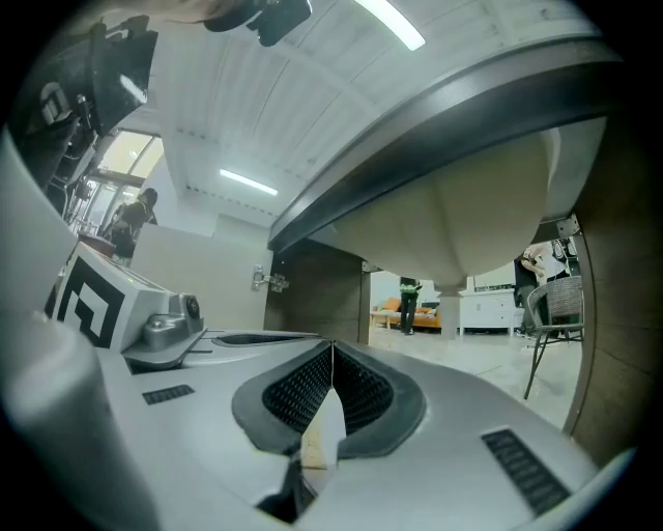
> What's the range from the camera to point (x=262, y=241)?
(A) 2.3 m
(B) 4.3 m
B
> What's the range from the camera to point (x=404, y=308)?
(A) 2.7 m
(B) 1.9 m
A
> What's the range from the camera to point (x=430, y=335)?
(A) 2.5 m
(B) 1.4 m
A
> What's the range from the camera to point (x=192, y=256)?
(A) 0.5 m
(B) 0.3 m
B
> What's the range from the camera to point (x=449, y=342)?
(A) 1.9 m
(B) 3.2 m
A
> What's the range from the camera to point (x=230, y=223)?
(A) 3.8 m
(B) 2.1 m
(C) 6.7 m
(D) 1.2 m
A
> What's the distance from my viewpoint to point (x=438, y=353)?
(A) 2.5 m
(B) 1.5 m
B
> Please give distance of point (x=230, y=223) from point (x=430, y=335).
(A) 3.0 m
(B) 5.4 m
B
